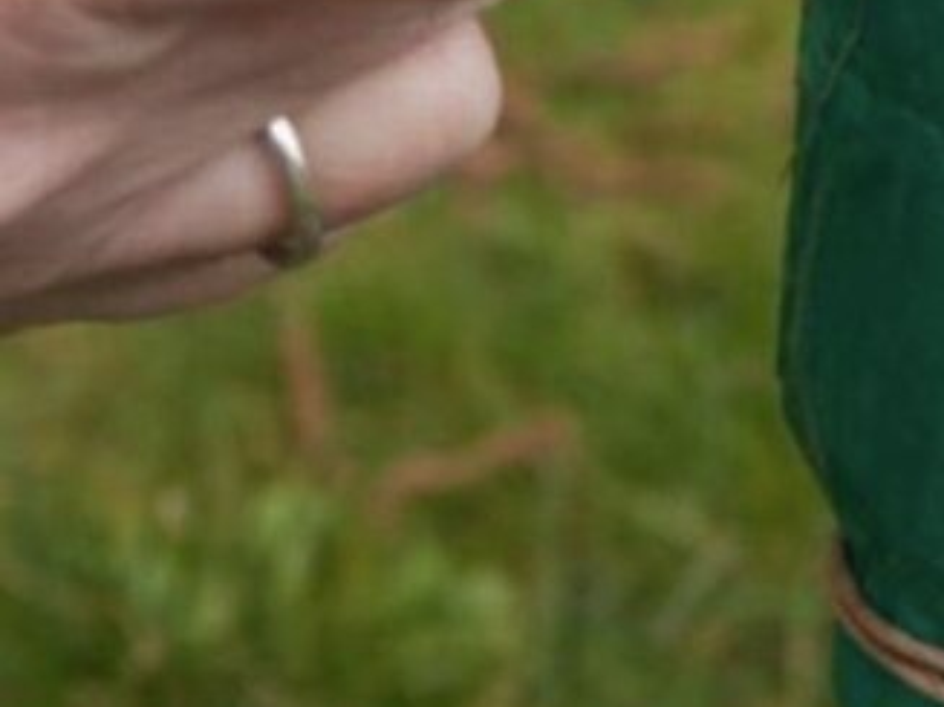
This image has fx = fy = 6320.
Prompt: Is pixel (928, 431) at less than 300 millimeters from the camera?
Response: No

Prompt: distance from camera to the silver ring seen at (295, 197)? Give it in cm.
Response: 58.5 centimeters

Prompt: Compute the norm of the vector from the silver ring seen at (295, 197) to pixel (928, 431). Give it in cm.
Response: 8.6 centimeters

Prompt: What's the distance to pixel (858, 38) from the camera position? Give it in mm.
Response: 647 millimeters

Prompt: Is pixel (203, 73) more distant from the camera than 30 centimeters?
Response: Yes

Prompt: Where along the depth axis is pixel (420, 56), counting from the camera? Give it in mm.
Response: 587 millimeters

